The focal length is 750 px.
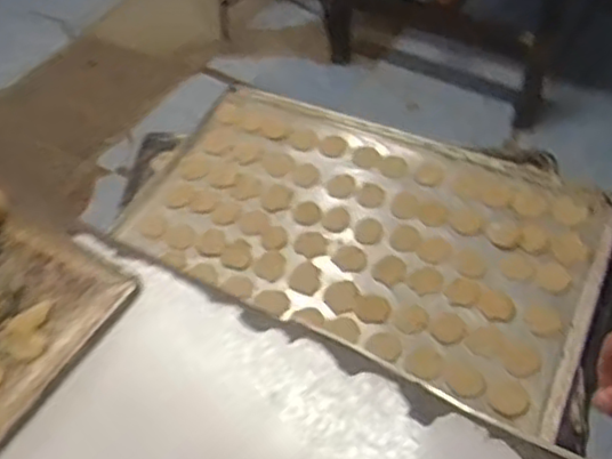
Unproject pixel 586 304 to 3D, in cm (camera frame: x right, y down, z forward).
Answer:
(25.4, 6.8, 68.8)

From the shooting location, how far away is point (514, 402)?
2.078 ft

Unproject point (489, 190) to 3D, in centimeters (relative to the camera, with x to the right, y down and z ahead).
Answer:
(18.6, -4.0, 76.6)

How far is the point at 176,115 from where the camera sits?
5.985 feet

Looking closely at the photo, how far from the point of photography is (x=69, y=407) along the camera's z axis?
1.496 feet

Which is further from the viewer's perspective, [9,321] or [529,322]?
[529,322]

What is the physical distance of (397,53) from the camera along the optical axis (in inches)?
79.70

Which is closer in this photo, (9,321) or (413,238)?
(9,321)

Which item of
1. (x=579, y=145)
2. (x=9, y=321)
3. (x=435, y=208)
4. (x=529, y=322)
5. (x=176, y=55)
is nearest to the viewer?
(x=9, y=321)

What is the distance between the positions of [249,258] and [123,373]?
28.7cm

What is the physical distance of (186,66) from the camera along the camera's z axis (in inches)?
77.64

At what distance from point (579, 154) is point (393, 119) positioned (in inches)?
17.44

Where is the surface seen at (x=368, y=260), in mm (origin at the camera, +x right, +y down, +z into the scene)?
(60, 30, 730)

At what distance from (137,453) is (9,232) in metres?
0.197

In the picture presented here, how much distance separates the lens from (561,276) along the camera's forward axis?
706 mm

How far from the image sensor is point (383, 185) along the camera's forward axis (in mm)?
785

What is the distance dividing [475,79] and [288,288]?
1.336 meters

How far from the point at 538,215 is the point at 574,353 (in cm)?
14.7

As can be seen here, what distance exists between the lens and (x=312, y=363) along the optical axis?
1.511 feet

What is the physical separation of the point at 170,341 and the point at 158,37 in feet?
5.476

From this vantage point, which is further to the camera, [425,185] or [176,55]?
[176,55]

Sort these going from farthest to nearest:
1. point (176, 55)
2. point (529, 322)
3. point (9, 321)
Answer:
point (176, 55) > point (529, 322) > point (9, 321)

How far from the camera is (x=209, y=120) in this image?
0.857 metres
